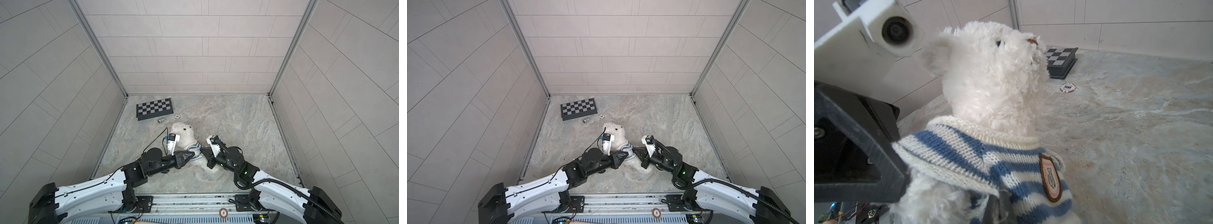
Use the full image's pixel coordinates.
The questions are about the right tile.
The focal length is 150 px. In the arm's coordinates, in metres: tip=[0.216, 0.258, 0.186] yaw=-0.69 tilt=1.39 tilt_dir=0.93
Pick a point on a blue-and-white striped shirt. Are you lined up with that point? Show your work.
Blue-and-white striped shirt: at (974, 153)
Spot straight below the gripper: (994, 201)
Error right in the picture ≈ -0.003 m
Error up in the picture ≈ 0.012 m
Picture right, in the arm's axes = (cos(yaw), sin(yaw)) = (cos(-0.69), sin(-0.69)) = (0.771, -0.637)
Picture up, in the arm's axes = (-sin(yaw), cos(yaw)) = (0.637, 0.771)
Move = error right * picture right + error up * picture up = -0.003 * (0.771, -0.637) + 0.012 * (0.637, 0.771) = (0.005, 0.011) m
Target = tip + move = (0.216, 0.258) + (0.005, 0.011) = (0.221, 0.269) m
Distance to move = sqrt(0.005^2 + 0.011^2) = 0.012 m
Lined up (within 0.02 m)? 0.012 < 0.02, so yes
